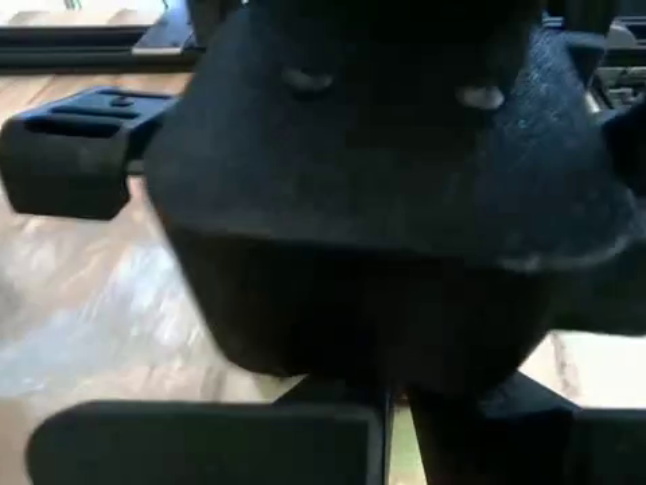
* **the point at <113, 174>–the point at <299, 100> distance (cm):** 6.3
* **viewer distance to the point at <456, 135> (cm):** 5.8
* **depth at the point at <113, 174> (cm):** 10.5
